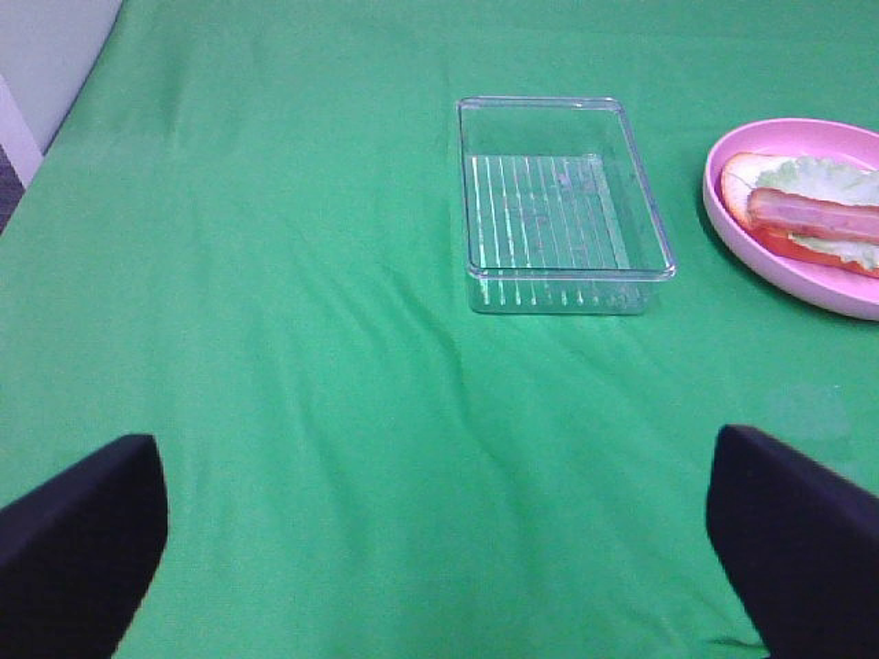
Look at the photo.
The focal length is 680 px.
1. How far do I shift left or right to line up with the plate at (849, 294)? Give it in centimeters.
right 27.9
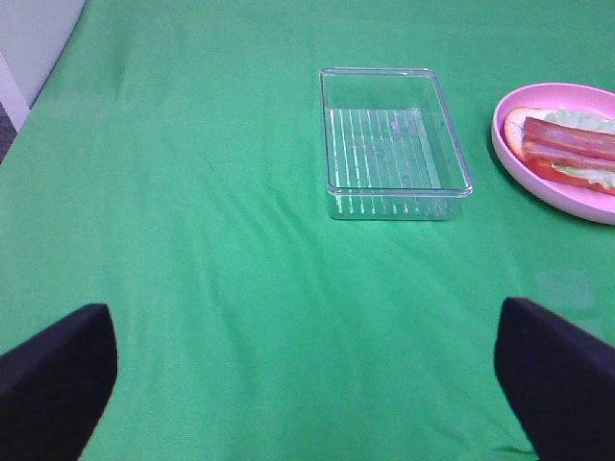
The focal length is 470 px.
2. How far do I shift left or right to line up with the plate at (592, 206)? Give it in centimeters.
right 27.7
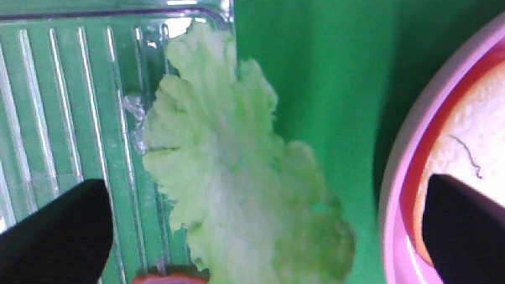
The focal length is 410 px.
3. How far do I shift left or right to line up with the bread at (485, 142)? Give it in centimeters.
right 8.6
